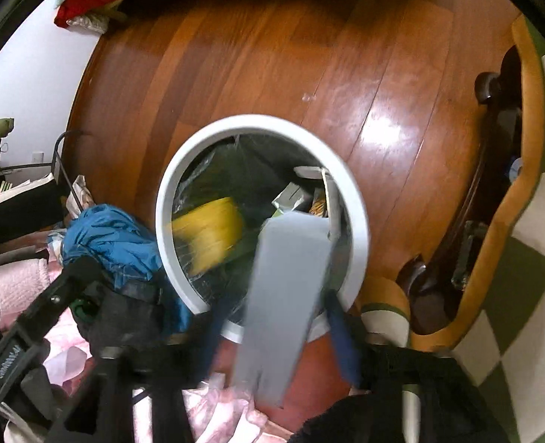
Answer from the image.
(1) Between point x=236, y=147 and point x=190, y=50, how much farther out is the latter? Give it in cm. Leave out the unit.
Solution: 30.7
(2) Quick check: how far is point x=236, y=147 from point x=315, y=361? Give it in cm. Leave out the unit.
Solution: 51.8
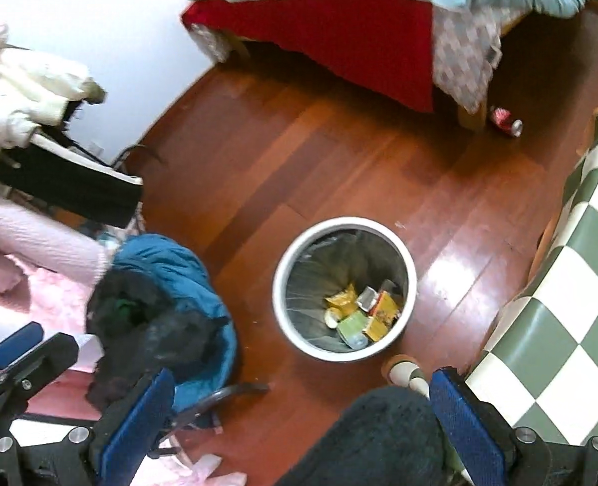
(3) Between point x=405, y=413 and point x=137, y=374, how much farther out is the latter? Give it in cm. Leave out the unit.
Solution: 34.8
(4) Quick check: how far is point x=358, y=109 from point x=137, y=374? Give it in cm. Leave out the unit.
Solution: 106.7
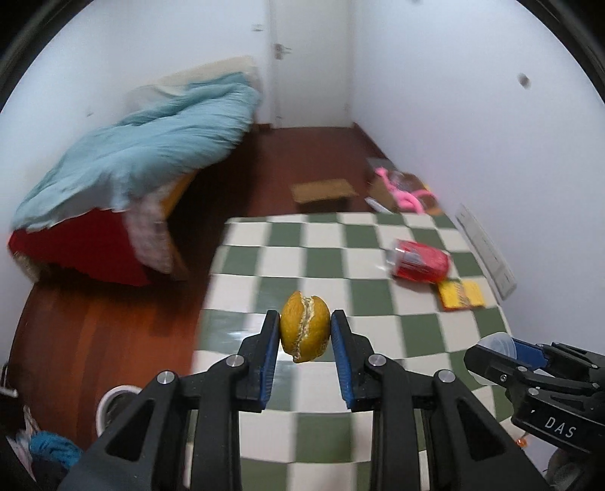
(5) Between point x=427, y=287 and point x=232, y=215, how much farther out is the latter? Give it in cm. Leave out the unit.
Solution: 83.9
(6) Quick check: how far is point x=232, y=215 from point x=272, y=135? Give it in cm. Leave out the unit.
Solution: 141.4
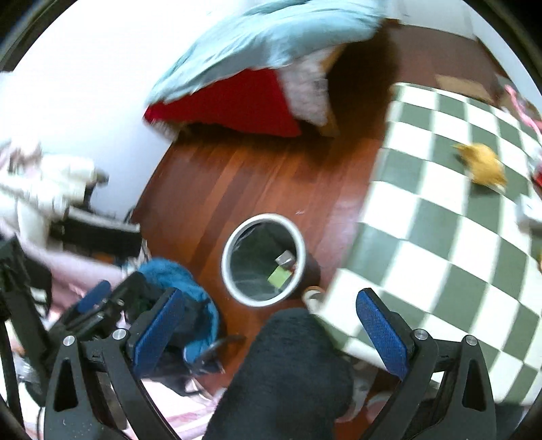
(7) Between point x=158, y=283 and point x=154, y=104, how much farther out is the latter? Give it in cm. Leave out the unit.
Solution: 43.1
(8) Quick check: how far is point x=154, y=104 from point x=239, y=233? Give it in cm. Leave out the unit.
Solution: 138.0
